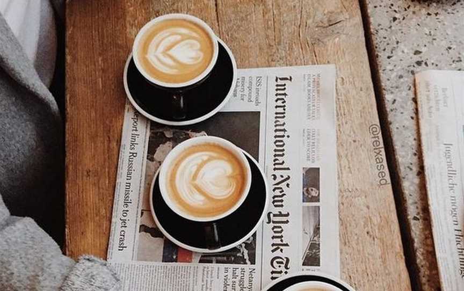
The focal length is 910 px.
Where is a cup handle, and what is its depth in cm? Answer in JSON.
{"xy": [178, 105], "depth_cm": 107.3}
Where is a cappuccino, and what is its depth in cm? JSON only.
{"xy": [205, 180], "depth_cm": 102.1}
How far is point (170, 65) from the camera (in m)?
1.07
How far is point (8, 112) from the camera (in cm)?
111.6
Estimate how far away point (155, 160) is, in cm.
108.3
